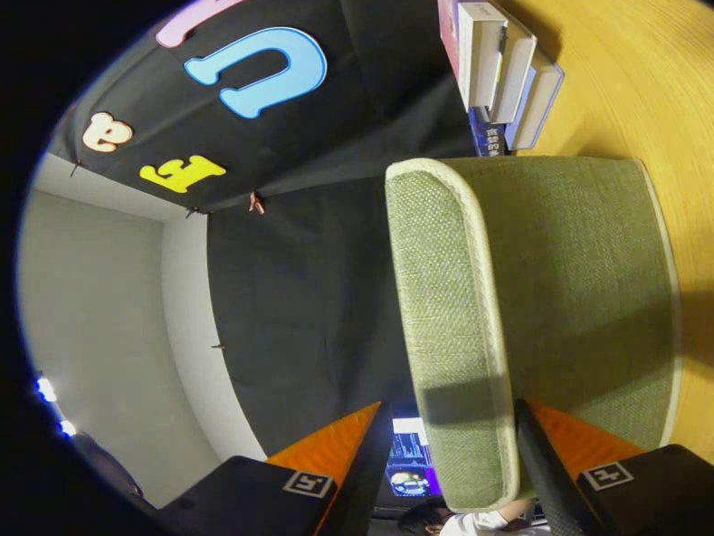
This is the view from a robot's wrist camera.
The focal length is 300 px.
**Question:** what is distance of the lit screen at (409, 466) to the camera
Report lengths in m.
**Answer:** 0.878 meters

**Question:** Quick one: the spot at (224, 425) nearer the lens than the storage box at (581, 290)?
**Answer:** no

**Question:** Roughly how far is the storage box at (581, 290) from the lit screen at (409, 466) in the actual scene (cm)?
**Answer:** 112.6 centimeters

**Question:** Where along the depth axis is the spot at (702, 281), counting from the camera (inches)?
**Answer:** 3.4 inches

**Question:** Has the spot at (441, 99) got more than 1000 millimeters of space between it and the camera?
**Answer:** no

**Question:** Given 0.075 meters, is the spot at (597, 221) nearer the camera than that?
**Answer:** no

